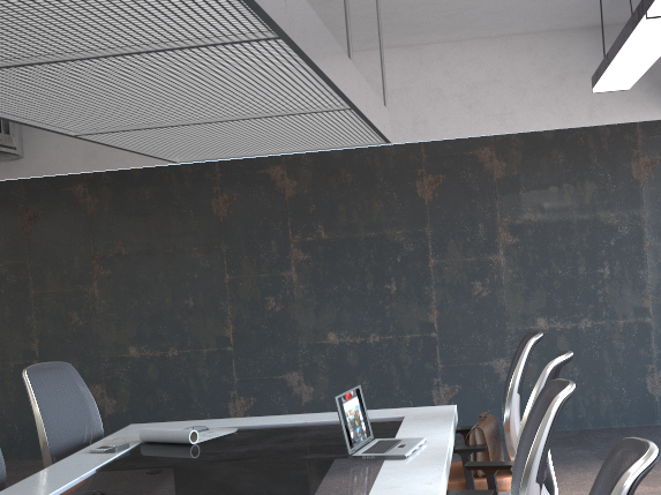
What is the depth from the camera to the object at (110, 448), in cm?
515.3
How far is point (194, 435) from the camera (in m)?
5.35
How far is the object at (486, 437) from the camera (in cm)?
531.2
